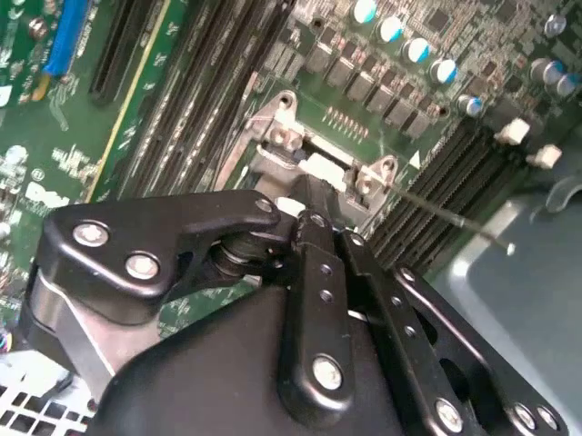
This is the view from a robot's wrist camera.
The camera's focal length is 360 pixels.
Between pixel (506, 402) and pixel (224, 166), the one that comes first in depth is pixel (506, 402).
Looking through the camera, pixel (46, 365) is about 24 cm away.
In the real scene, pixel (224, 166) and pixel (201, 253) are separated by 8 cm, point to point.
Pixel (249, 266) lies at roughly 11 cm from the camera.
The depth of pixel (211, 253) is 11 cm.
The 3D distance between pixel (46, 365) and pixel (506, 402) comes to 28 cm.
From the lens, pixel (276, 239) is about 11 cm away.
